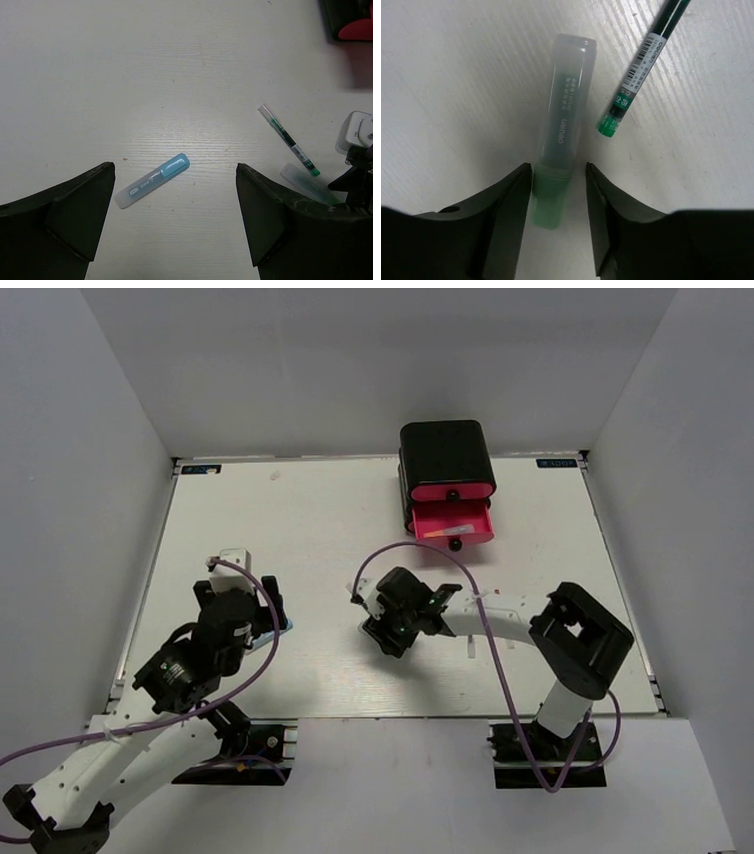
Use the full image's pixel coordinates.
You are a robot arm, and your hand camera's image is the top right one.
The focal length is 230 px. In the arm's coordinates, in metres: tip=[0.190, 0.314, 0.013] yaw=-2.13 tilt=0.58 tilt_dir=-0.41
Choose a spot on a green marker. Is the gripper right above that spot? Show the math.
Green marker: pixel (568, 116)
Where the gripper would land: (557, 168)
Gap right in the picture ≈ 0.007 m
Gap up in the picture ≈ 0.036 m
Picture right, in the arm's axes = (cos(yaw), sin(yaw)) = (cos(-2.13), sin(-2.13)) = (-0.531, -0.848)
Picture up, in the arm's axes = (-sin(yaw), cos(yaw)) = (0.848, -0.531)
Move = gap right × picture right + gap up × picture up = 0.007 × (-0.531, -0.848) + 0.036 × (0.848, -0.531) = (0.027, -0.025) m
Goal = tip + move = (0.190, 0.314) + (0.027, -0.025) = (0.217, 0.289) m
Length of the move = √(0.027² + (-0.025)²) = 0.037 m
Lined up (within 0.02 m)? 0.037 ≥ 0.02, so no
